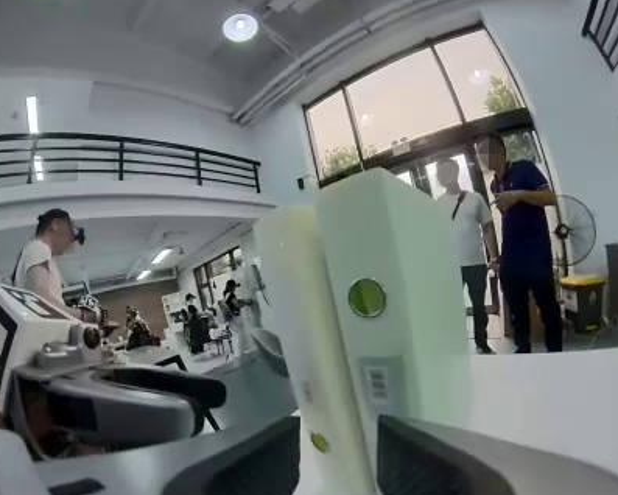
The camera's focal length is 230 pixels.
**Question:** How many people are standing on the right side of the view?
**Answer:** Two people are standing on the right side.

**Question:** Range to the boxes at (377,312)? Reply in plain English.
**Answer:** The depth of the boxes at (377,312) is 15 cm.

**Question:** What is the depth value of the surface at (143,184)? Reply in plain English.
**Answer:** The distance from the camera to the surface at (143,184) comes out to 286 cm.

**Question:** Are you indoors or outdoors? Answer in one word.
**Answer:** Indoors

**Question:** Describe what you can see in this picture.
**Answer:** Pale green and cream box-like objects stand upright close to the dark gripper jaws, with people, a balcony with a black railing and tall windows in a large bright room behind them.

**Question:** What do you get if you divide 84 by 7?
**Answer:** 84 divided by 7 is 12.

**Question:** At what distance from the camera does the surface at (498,133) appear? Reply in plain English.
**Answer:** Looking through the camera, the surface at (498,133) is about 245 cm away.

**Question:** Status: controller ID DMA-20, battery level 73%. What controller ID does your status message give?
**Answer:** The controller ID is DMA-20.

